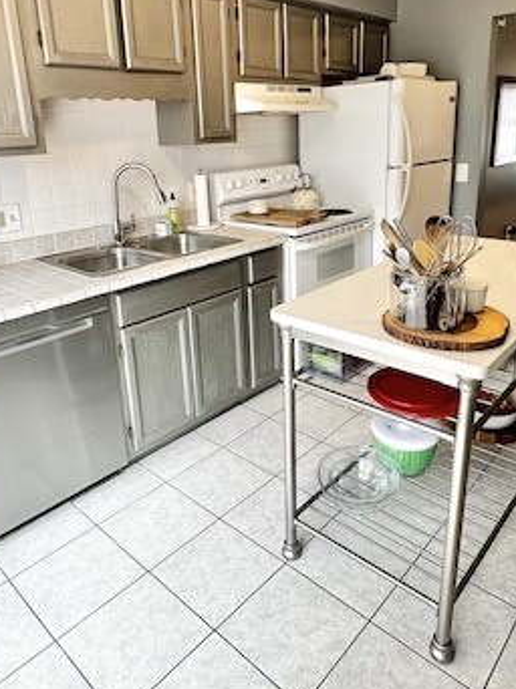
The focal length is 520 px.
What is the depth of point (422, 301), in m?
1.344
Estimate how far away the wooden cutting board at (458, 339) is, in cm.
132.6
